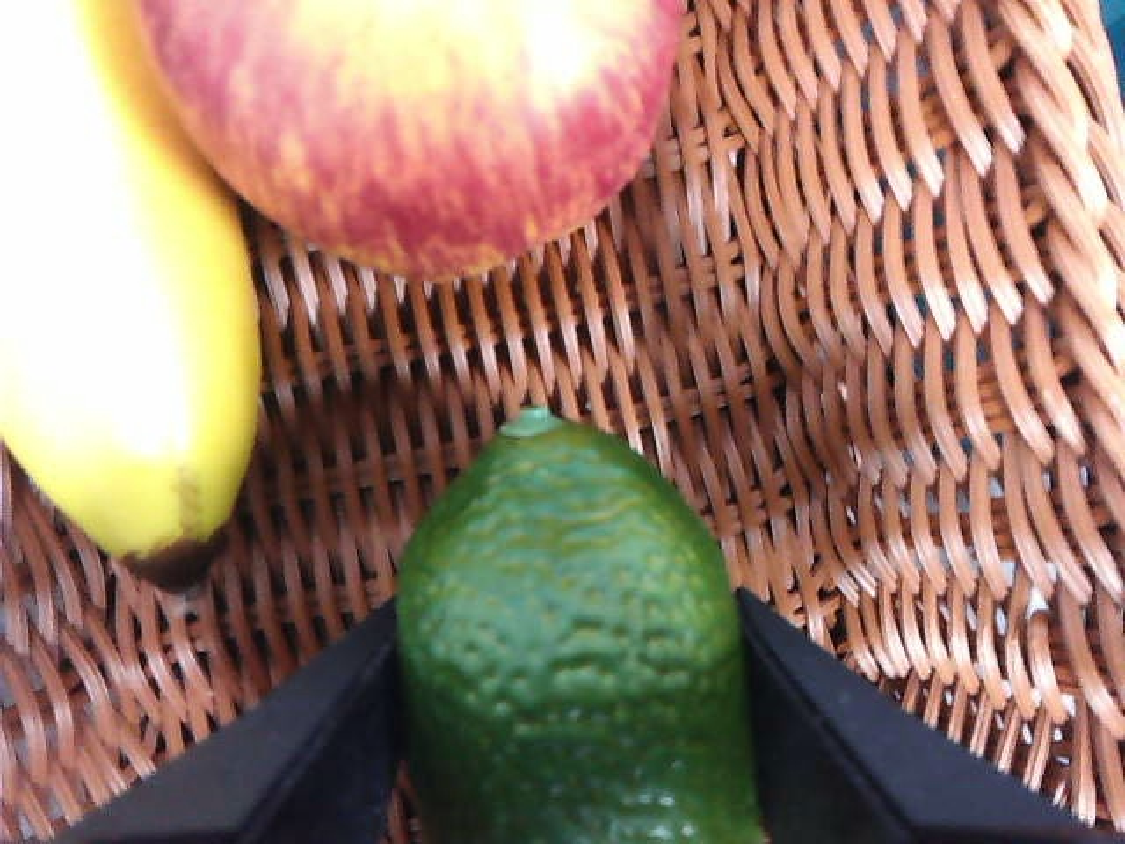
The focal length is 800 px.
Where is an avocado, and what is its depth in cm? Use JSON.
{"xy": [563, 649], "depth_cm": 8.7}
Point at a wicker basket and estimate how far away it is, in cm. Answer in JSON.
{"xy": [914, 354], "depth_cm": 12.8}
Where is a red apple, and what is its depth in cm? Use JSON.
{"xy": [413, 123], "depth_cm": 9.0}
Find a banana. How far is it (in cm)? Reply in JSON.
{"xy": [106, 317], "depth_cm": 10.7}
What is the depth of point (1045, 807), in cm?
6.9
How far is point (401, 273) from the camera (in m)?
0.113
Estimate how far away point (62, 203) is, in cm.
10.7
